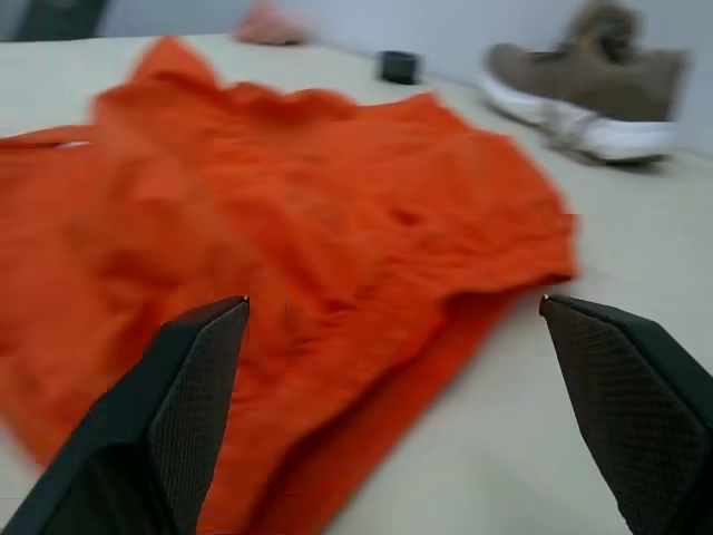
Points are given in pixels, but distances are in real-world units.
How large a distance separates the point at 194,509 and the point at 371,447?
0.289 ft

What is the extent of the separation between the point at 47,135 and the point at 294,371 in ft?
0.882

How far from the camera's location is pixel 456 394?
17.0 cm

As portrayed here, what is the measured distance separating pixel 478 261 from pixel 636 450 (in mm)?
150

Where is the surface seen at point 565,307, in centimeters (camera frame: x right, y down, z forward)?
(4.6, 0.9, 9.4)

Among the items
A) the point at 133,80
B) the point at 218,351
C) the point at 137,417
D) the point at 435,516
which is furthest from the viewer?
the point at 133,80

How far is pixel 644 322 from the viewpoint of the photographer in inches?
2.96

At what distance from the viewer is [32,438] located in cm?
13.0

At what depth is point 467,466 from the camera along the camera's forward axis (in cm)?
14.7

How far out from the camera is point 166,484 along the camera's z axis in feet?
0.197

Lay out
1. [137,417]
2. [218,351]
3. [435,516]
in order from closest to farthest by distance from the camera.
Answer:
[137,417], [218,351], [435,516]

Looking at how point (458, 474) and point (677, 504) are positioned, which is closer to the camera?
point (677, 504)

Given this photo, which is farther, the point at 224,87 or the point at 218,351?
the point at 224,87

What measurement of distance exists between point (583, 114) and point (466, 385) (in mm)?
374

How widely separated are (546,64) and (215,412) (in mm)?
513

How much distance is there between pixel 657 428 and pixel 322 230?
158mm

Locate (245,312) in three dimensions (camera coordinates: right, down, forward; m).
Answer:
(-0.024, 0.010, 0.101)

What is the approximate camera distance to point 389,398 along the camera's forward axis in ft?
0.532

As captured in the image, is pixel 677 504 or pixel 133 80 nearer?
pixel 677 504

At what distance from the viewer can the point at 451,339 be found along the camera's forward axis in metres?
0.188

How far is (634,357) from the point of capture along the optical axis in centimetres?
7.0

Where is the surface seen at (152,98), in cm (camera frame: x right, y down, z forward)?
(-14.1, -11.9, 30.9)

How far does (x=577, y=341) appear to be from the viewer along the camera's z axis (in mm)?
89
